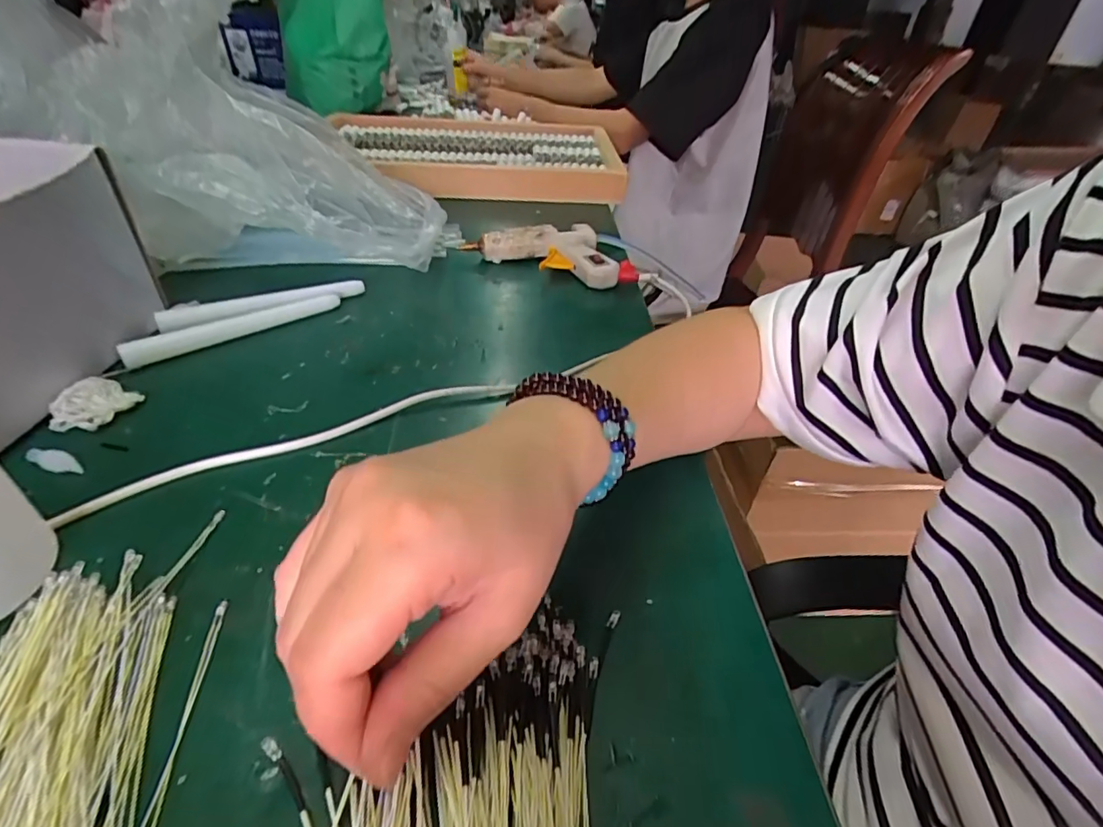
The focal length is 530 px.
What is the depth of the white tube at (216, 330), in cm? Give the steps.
Opposite edges: (120, 358), (340, 303)
Physical size: about 17.3 cm
Apparent size = sqrt((340 - 120)^2 + (358 - 303)^2) = 227 px
Depth = focal length * physical size / apparent size = 530 * 17.3 / 227 = 40.4 cm
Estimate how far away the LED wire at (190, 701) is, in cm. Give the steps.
Opposite edges: (223, 600), (148, 826)
Physical size: about 8.5 cm
Apparent size = sqrt((223 - 148)^2 + (826 - 600)^2) = 238 px
Depth = focal length * physical size / apparent size = 530 * 8.5 / 238 = 18.9 cm
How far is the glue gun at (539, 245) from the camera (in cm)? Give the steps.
Opposite edges: (482, 234), (639, 275)
Physical size: about 16.4 cm
Apparent size = sqrt((639 - 482)^2 + (275 - 234)^2) = 162 px
Depth = focal length * physical size / apparent size = 530 * 16.4 / 162 = 53.7 cm
